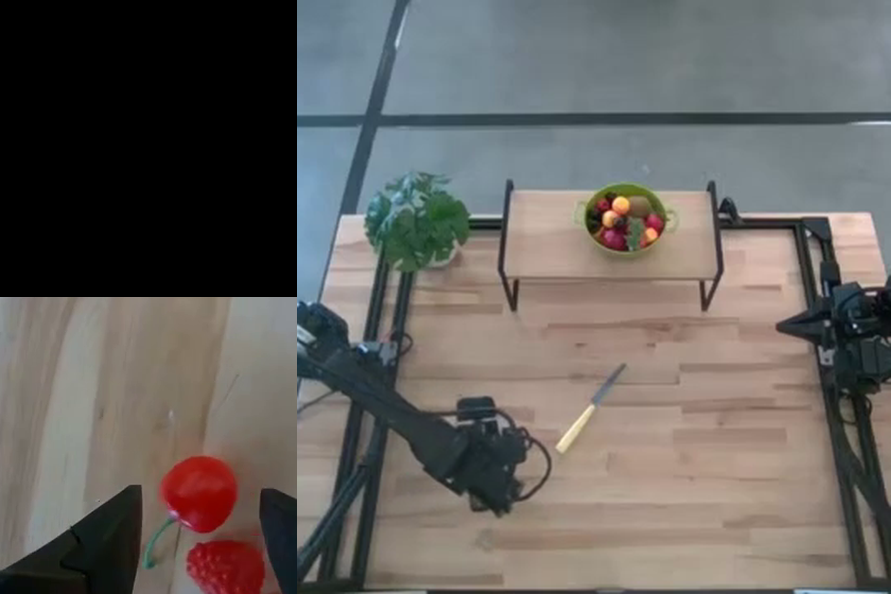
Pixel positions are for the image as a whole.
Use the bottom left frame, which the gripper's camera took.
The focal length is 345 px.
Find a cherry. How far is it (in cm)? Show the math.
Pixel: (200, 491)
Edges: (163, 478), (195, 531)
Apparent span = sqrt((195 - 163)^2 + (531 - 478)^2) = 62 px
Real span ≈ 2.1 cm
Depth = focal length * real span / apparent span = 345 * 2.1 / 62 = 11.7 cm
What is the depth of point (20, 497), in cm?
14.4
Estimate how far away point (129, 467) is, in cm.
13.3
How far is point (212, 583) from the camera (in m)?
0.12
